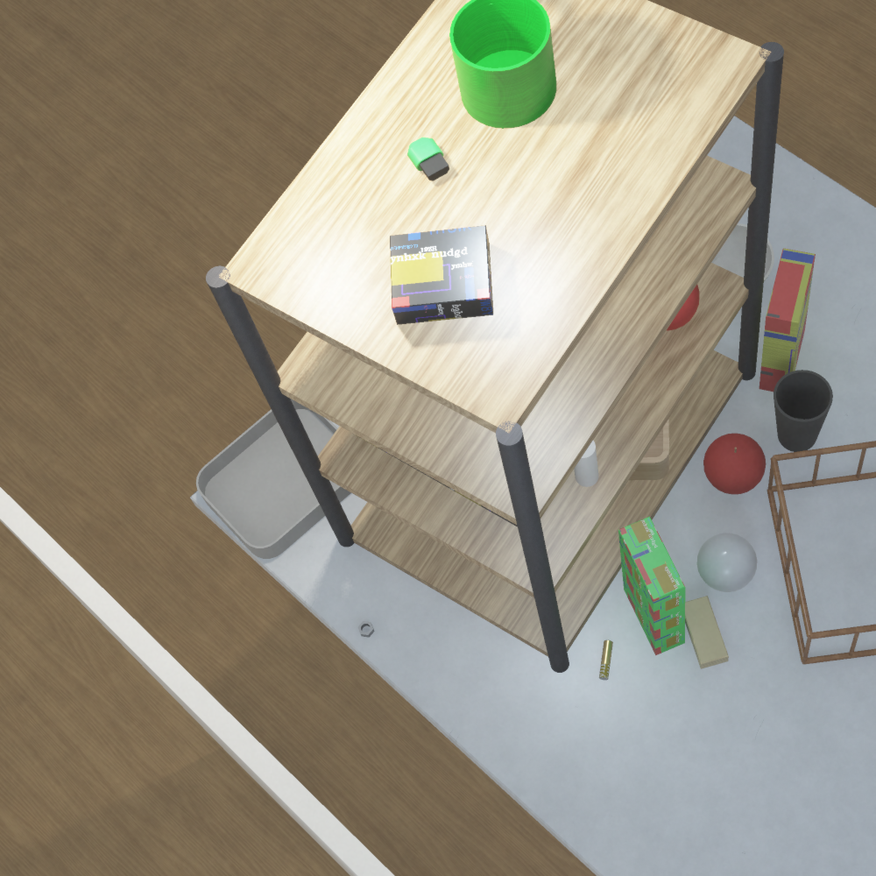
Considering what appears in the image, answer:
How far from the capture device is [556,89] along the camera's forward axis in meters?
1.431

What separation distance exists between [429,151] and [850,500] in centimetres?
74.3

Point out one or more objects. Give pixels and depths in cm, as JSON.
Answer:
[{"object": "ball", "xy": [727, 562], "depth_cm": 178.8}, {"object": "tray", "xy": [266, 484], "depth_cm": 197.5}]

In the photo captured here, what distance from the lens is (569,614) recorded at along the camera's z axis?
1.838 meters

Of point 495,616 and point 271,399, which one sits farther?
point 495,616

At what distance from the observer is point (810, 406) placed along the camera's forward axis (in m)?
1.885

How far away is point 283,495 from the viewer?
77.38 inches

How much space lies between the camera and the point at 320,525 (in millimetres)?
1945

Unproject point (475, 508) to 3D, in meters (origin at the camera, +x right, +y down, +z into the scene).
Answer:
(0.039, 0.074, 1.696)

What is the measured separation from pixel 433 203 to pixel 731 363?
66.5 centimetres

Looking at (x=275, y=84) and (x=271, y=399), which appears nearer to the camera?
(x=271, y=399)

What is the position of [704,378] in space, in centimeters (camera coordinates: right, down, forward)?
(32.0, -7.1, 194.3)

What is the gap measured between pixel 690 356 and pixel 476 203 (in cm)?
43.7

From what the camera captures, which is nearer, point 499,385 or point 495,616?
point 499,385

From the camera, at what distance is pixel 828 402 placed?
1.826 meters

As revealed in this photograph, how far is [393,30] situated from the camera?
3.173m

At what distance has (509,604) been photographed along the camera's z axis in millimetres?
1853

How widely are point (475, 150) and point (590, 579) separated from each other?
0.619 metres
